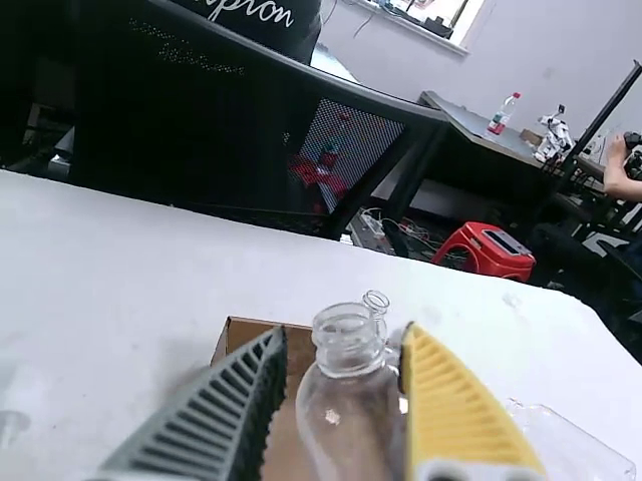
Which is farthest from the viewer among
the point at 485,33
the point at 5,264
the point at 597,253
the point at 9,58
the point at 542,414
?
the point at 485,33

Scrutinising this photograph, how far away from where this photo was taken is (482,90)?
2.460m

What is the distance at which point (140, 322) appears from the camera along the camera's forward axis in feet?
1.262

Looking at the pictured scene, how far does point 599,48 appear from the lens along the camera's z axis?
94.94 inches

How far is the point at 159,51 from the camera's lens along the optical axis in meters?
0.573

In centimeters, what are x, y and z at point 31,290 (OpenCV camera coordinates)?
(-23.5, 3.9, 36.8)

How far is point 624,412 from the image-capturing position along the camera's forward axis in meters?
0.566

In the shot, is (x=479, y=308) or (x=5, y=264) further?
(x=479, y=308)

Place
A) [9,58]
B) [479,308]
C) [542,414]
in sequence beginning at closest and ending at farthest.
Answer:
1. [542,414]
2. [479,308]
3. [9,58]

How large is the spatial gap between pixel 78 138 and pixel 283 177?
0.304 meters

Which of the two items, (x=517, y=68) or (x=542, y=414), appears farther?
(x=517, y=68)

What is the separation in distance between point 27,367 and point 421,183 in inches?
97.74

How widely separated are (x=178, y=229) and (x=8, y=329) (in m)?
0.215

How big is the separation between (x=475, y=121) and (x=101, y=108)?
2.025 meters

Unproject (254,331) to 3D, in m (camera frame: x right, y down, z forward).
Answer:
(-0.054, 0.071, 0.362)

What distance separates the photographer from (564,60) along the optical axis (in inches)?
95.49

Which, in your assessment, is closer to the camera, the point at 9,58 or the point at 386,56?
the point at 9,58

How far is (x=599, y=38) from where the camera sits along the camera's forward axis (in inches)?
93.85

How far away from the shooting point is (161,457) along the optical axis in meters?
0.084

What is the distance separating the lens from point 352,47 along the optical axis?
2255mm

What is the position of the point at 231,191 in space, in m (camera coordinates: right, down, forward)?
(-0.149, -0.082, 0.741)

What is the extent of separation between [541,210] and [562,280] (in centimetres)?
43.1

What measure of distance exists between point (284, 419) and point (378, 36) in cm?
223.8
